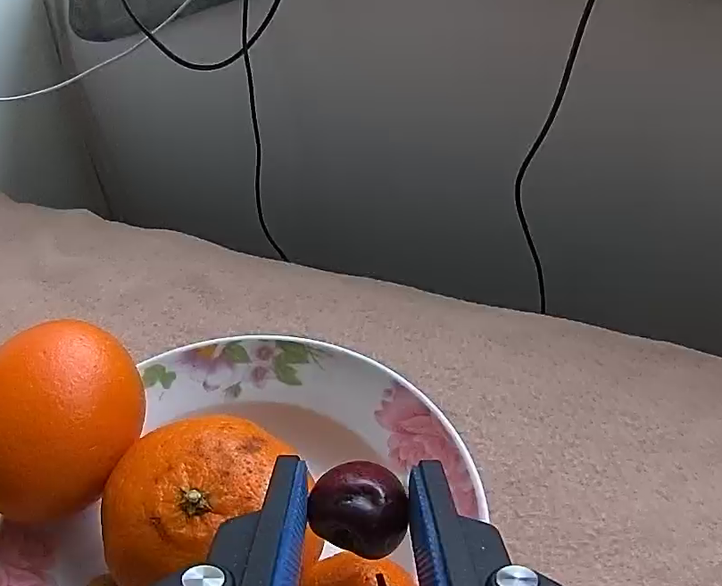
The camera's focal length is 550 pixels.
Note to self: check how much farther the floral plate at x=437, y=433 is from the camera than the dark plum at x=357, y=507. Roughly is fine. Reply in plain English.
My estimate is 75mm.

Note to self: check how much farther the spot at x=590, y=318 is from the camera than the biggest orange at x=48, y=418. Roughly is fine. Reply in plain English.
My estimate is 266mm.

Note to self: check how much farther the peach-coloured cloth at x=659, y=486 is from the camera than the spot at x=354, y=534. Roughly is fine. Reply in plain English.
My estimate is 79mm.

